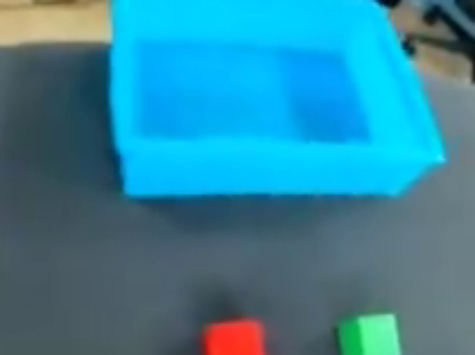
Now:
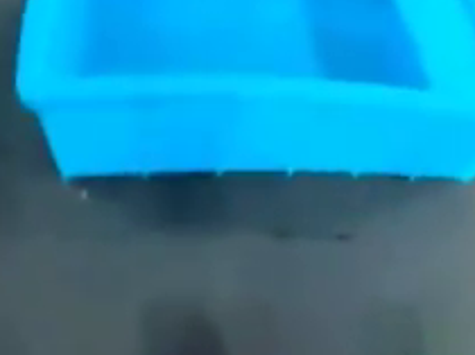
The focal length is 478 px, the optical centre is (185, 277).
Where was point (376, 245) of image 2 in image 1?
[332, 240]
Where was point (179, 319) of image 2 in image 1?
[211, 288]
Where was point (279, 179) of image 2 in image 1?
[268, 199]
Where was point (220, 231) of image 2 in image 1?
[233, 233]
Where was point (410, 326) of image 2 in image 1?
[356, 292]
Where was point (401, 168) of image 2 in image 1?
[348, 189]
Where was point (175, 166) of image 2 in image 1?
[203, 190]
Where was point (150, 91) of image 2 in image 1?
[203, 148]
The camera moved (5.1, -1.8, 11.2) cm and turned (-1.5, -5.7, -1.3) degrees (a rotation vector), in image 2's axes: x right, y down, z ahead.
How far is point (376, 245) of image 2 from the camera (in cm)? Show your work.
Same point in image 1: (332, 240)
Lens distortion: too large to triangulate
Estimated depth ≈ 21.7 cm
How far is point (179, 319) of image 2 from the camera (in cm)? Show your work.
Same point in image 1: (211, 288)
Lens distortion: small
Without the rotation = (211, 288) rotated by (1.5, 5.7, 1.3) degrees = (259, 277)
Parallax in x = 259 − 179 = 80 px
Pixels from centre = 259 − 185 = 74 px
Depth = (focal length × move right − pixels from centre × move ahead) ÷ parallax = (478 × 5.1 − 74 × 11.2) ÷ 80 = (2437.8 − 828.8) ÷ 80 = 1609 ÷ 80 = 20.1 cm
